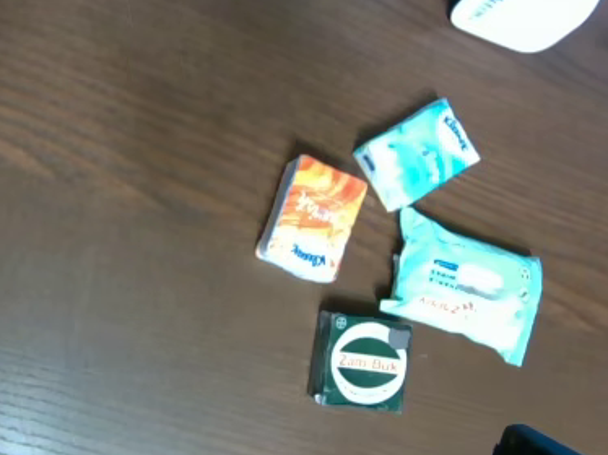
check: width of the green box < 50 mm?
No.
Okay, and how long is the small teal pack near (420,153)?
Roughly 77 mm at its longest.
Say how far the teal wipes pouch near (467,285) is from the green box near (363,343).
approx 86 mm
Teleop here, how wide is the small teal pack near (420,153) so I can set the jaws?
About 51 mm across.
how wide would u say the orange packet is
About 55 mm, judging by the image.
